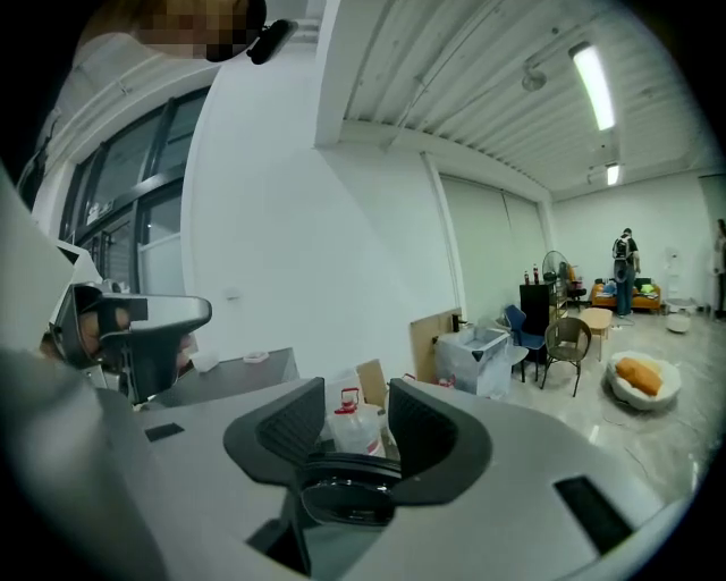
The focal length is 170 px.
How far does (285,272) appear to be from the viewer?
1.136 metres

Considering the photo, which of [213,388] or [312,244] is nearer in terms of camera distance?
[213,388]

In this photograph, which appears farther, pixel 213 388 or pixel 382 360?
pixel 382 360

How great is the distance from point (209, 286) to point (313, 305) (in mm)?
780

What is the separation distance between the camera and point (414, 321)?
4.666 ft

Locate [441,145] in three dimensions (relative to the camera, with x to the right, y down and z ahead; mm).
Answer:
(901, -1647, 1451)

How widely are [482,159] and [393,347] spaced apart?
2655mm

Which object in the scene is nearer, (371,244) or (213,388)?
(213,388)

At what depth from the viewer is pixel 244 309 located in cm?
106.2

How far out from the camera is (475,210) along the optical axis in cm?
190.2

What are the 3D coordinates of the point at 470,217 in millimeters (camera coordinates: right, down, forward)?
(1390, -971, 1860)

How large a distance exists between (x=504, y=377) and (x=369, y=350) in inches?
46.13

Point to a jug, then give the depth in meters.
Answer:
(352,429), 0.735 meters

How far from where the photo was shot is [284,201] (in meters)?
1.116

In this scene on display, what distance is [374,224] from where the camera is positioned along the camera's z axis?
4.339 ft

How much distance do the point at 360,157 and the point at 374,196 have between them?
41.4 centimetres

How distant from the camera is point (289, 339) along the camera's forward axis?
3.782ft

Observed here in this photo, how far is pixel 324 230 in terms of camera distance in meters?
1.209
